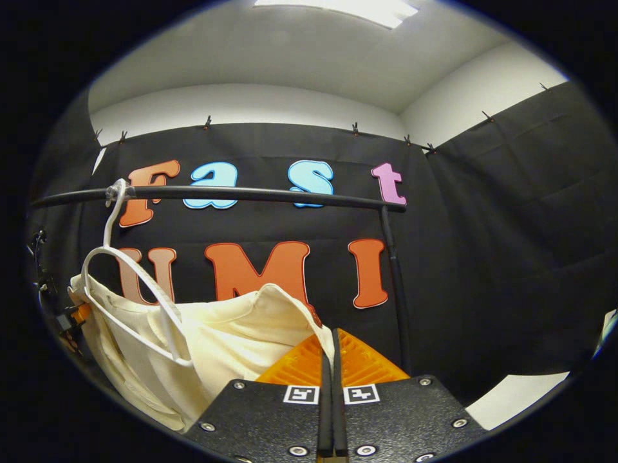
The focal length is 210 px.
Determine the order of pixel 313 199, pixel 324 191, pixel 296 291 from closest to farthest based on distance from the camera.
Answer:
pixel 313 199 < pixel 296 291 < pixel 324 191

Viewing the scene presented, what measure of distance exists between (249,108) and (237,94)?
11.86 inches

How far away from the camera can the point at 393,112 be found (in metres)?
2.053

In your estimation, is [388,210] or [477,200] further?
[477,200]

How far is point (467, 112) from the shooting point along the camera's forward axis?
1135 mm

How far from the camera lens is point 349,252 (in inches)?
31.96

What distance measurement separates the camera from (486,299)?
73.4 centimetres

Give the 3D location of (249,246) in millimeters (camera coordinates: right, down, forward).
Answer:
(-215, 60, 718)

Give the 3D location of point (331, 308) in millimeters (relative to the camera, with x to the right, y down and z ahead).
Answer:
(78, 322, 710)

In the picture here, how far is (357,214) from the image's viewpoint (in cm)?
87.9

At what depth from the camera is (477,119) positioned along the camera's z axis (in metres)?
1.043

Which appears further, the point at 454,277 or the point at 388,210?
the point at 454,277

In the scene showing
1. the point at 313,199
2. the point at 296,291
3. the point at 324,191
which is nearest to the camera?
the point at 313,199

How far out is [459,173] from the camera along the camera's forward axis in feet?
3.292

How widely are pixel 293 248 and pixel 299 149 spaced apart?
1.782 feet

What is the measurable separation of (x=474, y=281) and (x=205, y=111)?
7.818 feet

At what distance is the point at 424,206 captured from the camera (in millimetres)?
1024

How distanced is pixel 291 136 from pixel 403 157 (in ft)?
2.317

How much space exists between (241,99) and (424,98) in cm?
197.1

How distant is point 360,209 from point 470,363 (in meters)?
1.199

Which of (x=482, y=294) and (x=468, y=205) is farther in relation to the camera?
(x=468, y=205)

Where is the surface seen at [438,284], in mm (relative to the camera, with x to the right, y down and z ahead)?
(667, 313, 883)

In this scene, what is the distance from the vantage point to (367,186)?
0.949 meters
